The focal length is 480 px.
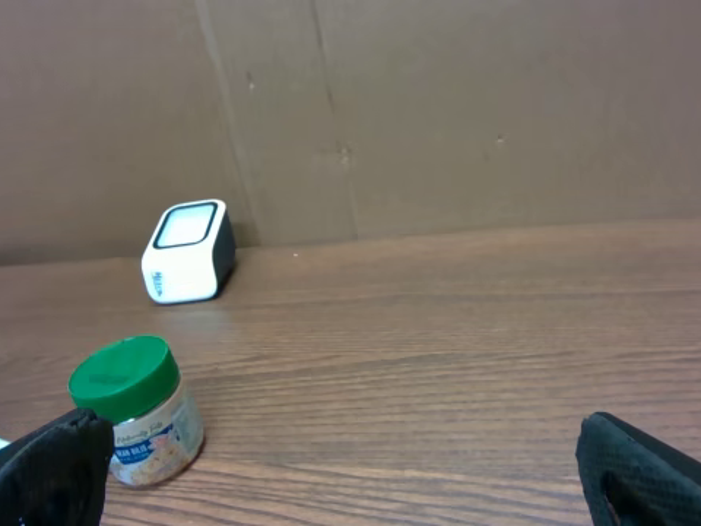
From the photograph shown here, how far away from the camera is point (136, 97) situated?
641 mm

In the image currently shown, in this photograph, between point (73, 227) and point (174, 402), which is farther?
point (73, 227)

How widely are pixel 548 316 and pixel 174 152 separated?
530 millimetres

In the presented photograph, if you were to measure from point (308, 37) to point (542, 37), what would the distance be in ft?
0.857

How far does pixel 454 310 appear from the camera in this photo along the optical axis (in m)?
0.458

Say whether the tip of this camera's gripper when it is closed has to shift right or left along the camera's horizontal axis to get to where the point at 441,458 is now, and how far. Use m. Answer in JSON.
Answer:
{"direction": "right", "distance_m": 0.059}

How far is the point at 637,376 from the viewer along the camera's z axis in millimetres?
340

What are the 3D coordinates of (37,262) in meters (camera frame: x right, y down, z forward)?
(-0.553, -0.001, 0.833)

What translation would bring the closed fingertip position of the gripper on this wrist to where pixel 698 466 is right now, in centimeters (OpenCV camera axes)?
(5.0, -0.5, -2.7)

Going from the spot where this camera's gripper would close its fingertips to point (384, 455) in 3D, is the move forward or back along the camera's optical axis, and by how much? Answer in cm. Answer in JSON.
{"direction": "forward", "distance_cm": 22.3}

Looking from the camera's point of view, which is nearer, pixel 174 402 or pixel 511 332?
pixel 174 402

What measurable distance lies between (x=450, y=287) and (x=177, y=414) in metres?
0.295

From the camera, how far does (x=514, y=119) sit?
1.788 ft

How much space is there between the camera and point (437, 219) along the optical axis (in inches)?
24.48

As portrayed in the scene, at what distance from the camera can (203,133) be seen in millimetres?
642

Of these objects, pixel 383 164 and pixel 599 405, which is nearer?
pixel 599 405

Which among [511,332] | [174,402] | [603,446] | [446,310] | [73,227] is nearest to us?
[603,446]

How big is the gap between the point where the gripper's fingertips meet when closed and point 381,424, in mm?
262

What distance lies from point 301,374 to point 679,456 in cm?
35.8

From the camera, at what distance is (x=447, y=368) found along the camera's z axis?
38.5 centimetres

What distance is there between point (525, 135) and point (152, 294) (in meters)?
0.480

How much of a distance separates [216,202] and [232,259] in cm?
7.8

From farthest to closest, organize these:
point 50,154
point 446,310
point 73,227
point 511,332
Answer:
point 73,227 → point 50,154 → point 446,310 → point 511,332

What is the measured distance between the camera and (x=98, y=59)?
2.062 feet

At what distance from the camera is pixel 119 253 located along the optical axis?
30.52 inches

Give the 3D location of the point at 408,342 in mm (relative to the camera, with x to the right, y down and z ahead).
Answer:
(52, 71, 424)

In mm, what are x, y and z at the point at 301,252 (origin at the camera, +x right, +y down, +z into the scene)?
(-67, -15, 654)
